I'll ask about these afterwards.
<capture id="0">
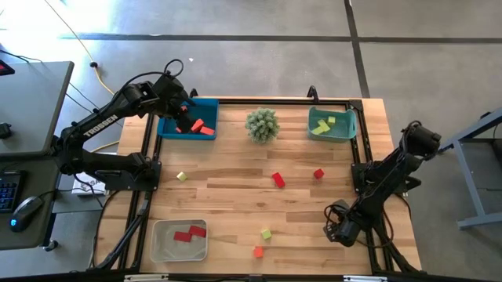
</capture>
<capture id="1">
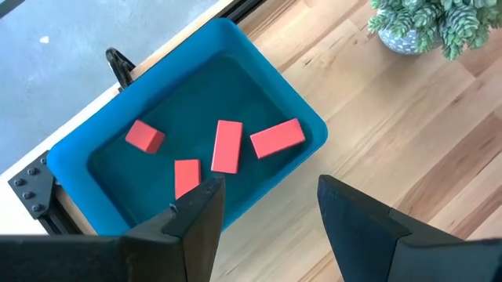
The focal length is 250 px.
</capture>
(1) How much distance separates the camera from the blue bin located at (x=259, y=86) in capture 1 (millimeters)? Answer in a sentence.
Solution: In camera coordinates, the blue bin located at (x=259, y=86) in capture 1 has a depth of 341 mm.
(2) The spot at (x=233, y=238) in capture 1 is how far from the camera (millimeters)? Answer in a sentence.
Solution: The depth of the spot at (x=233, y=238) in capture 1 is 318 mm.
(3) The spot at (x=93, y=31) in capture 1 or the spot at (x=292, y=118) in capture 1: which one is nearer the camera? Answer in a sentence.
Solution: From the camera's viewpoint, the closer of the spot at (x=93, y=31) in capture 1 and the spot at (x=292, y=118) in capture 1 is the spot at (x=292, y=118) in capture 1.
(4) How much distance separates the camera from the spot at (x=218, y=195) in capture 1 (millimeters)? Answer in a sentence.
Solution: The spot at (x=218, y=195) in capture 1 appears at a camera distance of 90 mm.
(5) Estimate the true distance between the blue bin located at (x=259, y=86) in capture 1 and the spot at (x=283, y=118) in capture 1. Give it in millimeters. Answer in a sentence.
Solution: The distance of the blue bin located at (x=259, y=86) in capture 1 from the spot at (x=283, y=118) in capture 1 is about 54 mm.
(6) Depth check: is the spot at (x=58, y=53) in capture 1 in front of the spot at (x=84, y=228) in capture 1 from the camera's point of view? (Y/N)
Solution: N
